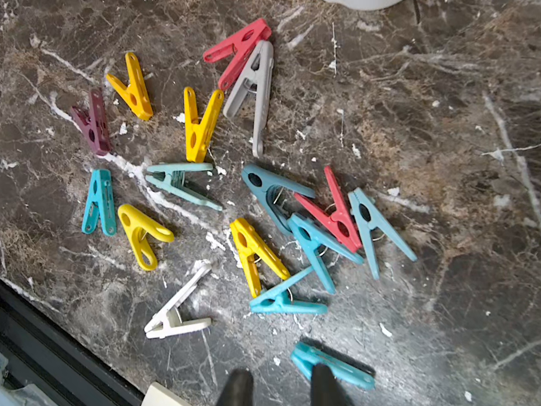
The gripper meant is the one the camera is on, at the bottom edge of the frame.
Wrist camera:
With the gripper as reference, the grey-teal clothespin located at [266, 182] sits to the left.
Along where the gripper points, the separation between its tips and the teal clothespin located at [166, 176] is 18.4 centimetres.
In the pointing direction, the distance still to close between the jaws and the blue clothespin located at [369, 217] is 13.0 centimetres.
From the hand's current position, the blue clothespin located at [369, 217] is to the right.
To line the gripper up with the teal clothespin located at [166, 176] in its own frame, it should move 9.3 centimetres to the left and 2.0 centimetres down.
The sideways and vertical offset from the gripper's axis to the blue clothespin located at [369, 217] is 5.8 centimetres to the right and 2.4 centimetres down.
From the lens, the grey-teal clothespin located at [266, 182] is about 23.7 centimetres away.
